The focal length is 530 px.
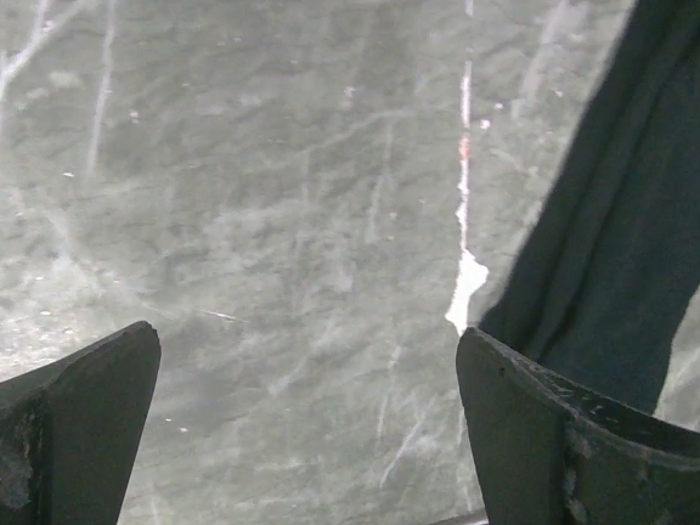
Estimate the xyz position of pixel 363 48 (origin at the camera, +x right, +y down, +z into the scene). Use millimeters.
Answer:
(5, -78, 192)

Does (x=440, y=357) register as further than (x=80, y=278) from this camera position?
Yes

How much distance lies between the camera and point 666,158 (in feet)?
0.81

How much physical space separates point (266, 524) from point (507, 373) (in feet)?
0.57

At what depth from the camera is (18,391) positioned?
9.0 cm

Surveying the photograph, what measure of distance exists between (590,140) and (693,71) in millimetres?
58

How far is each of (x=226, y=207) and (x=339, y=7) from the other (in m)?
0.08

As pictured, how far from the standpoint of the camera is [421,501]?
25.9 cm

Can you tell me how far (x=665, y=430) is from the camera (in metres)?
0.08

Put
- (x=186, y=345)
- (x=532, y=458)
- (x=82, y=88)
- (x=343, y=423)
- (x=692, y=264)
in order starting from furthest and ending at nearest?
(x=692, y=264)
(x=343, y=423)
(x=186, y=345)
(x=82, y=88)
(x=532, y=458)

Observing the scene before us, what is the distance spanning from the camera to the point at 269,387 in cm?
21.6

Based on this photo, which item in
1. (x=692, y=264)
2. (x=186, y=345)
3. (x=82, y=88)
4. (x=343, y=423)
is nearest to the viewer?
(x=82, y=88)

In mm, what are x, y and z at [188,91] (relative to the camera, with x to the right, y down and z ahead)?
(-55, -58, 177)

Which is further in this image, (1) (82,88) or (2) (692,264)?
(2) (692,264)

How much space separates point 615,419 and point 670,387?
253mm

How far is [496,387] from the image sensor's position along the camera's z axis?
11.5cm

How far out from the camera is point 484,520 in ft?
0.91

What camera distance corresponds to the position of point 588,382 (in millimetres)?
268

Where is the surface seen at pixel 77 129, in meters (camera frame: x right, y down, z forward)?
(-0.090, -0.044, 0.170)

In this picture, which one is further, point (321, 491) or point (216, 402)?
point (321, 491)

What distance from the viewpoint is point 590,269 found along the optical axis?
0.25 metres

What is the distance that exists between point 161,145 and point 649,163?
0.21m
